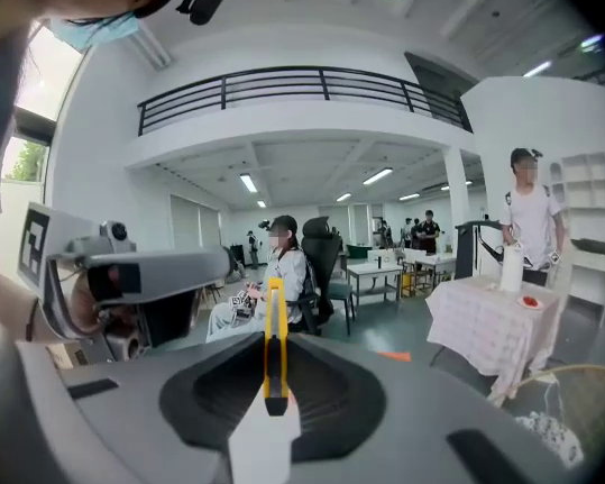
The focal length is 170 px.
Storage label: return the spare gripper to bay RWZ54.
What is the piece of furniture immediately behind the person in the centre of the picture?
It is a black office chair with a high back.

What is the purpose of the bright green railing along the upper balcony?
The railing is black, not green; it guards the balcony edge.

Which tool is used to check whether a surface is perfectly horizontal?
A spirit level

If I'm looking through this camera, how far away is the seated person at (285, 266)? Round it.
~1.0 metres

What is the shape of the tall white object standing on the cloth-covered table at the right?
The tall white object is roughly cylindrical.

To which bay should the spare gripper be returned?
Bay RWZ54

